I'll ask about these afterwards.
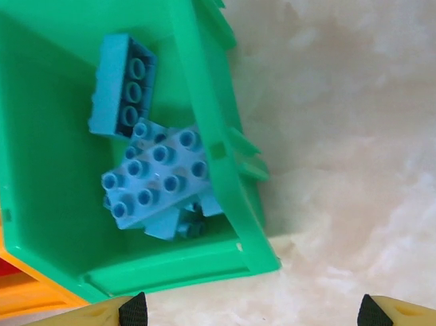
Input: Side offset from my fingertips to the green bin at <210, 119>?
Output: 1.6 centimetres to the left.
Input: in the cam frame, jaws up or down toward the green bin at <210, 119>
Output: Up.
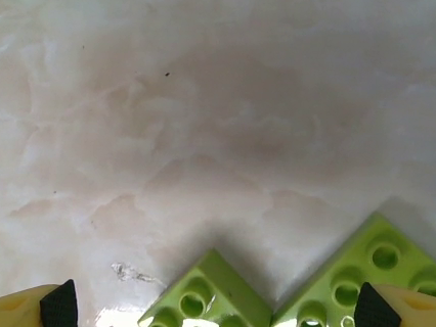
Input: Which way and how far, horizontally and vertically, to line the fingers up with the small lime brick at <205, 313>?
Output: 0.2 centimetres to the left, 3.0 centimetres down.
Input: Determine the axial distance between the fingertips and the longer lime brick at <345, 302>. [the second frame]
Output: 2.2 centimetres.
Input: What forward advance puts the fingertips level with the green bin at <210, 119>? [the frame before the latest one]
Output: 5.5 centimetres.
